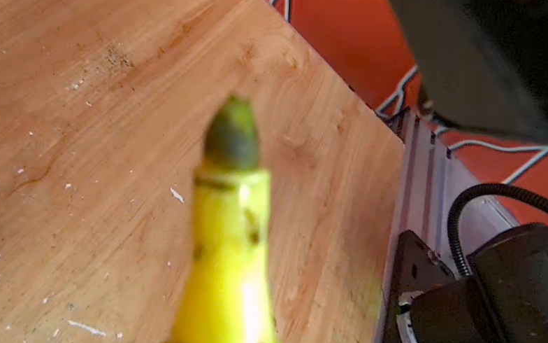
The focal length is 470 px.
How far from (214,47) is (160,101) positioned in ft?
0.330

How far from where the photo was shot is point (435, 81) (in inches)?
3.46

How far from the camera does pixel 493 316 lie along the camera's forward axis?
33.9 centimetres

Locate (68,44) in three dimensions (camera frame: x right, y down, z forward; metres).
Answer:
(-0.143, -0.083, 0.307)

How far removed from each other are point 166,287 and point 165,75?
6.28 inches

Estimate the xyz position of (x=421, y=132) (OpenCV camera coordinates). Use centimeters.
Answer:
(17.9, -4.7, 63.0)

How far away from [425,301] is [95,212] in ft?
0.848

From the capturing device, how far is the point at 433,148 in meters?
0.629

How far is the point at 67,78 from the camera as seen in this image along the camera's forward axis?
29.2cm

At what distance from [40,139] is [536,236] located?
30.8 centimetres

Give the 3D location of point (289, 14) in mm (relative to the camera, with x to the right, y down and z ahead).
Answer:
(16, -191, 616)

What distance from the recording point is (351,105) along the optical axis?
53.5cm

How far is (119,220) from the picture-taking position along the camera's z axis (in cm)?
27.2

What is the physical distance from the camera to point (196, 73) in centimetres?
38.5

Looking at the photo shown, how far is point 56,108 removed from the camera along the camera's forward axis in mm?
276

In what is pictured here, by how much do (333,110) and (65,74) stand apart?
28.9 centimetres

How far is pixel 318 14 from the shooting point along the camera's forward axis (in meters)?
0.608
